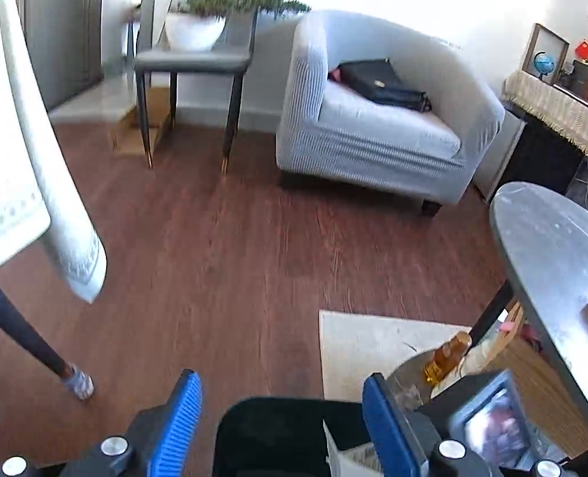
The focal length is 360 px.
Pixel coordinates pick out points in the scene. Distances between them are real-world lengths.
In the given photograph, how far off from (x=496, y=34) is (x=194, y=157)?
1539 millimetres

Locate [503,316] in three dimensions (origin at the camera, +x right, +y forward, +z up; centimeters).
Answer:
(37.9, 54.7, -12.7)

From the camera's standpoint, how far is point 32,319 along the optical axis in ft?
2.172

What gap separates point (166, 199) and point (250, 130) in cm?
71.9

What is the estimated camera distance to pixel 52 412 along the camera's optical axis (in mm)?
513

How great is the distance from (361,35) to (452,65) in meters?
0.387

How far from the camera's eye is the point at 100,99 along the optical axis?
6.065ft

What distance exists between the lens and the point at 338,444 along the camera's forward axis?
43.0cm

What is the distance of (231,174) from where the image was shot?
1295mm

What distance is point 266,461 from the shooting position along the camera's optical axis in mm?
494

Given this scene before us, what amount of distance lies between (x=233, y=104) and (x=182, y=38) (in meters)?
0.325

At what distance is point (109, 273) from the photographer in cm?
82.2

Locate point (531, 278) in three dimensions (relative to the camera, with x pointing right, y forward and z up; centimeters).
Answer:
(18.9, 23.5, -2.5)

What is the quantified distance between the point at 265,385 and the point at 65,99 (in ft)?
7.395

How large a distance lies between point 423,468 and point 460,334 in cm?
54.4

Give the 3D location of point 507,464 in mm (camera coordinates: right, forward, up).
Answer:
(110, 126, -108)

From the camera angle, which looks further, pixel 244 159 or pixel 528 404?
pixel 244 159

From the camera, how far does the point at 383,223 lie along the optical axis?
1.220 metres

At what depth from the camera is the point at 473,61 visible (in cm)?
140.8

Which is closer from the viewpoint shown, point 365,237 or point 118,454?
point 118,454

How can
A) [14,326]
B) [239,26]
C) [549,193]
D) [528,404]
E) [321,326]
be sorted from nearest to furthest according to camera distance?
[528,404] → [14,326] → [549,193] → [321,326] → [239,26]

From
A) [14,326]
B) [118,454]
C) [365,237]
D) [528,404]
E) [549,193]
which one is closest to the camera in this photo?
[118,454]

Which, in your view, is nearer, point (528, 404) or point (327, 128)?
point (528, 404)
